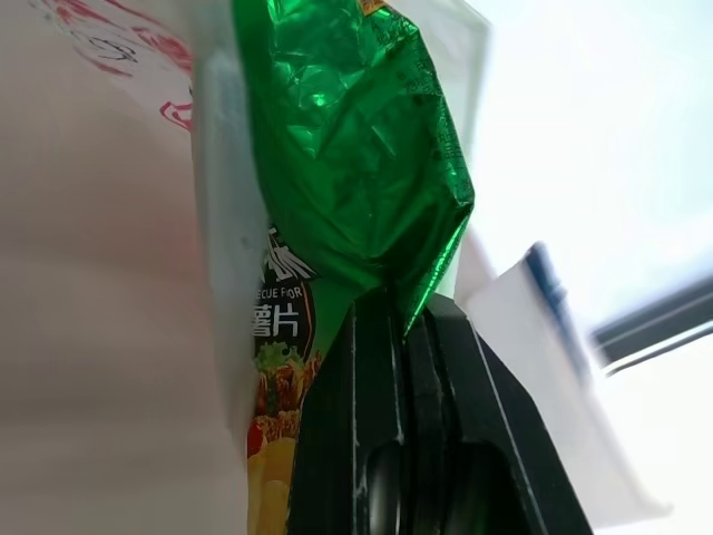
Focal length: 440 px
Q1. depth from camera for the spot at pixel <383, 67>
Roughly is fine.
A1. I'd estimate 9 centimetres.

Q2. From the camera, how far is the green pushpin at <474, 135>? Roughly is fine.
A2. This photo doesn't show any green pushpin.

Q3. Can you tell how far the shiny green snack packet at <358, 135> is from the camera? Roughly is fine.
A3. Maybe 9 centimetres.

